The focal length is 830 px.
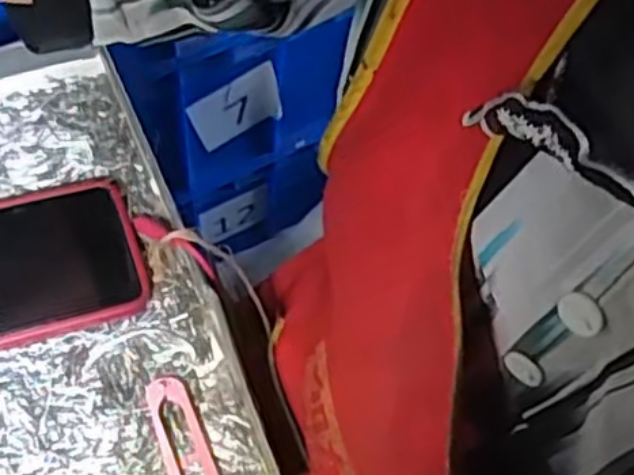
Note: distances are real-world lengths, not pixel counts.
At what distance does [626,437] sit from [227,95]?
688 millimetres

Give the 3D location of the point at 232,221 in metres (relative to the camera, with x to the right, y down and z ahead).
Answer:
(-0.112, -0.020, 1.106)

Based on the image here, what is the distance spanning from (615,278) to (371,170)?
0.115 meters

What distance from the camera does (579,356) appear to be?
232 millimetres

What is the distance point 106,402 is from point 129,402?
0.42 inches

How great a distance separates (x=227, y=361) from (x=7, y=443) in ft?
0.347

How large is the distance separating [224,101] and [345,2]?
464mm

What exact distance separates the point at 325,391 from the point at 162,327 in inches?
3.84

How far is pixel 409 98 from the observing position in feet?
0.889

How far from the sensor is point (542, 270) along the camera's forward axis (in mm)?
226

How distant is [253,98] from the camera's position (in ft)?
2.901

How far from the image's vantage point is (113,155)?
454mm

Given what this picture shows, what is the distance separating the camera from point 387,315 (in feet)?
0.972

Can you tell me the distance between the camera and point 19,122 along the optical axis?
0.457m

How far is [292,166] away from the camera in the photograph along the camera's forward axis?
1013mm

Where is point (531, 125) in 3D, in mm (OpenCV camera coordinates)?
(53, -28, 209)

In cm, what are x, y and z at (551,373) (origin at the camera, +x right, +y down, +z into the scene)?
(6.8, 4.0, 24.2)

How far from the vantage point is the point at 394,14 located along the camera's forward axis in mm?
271
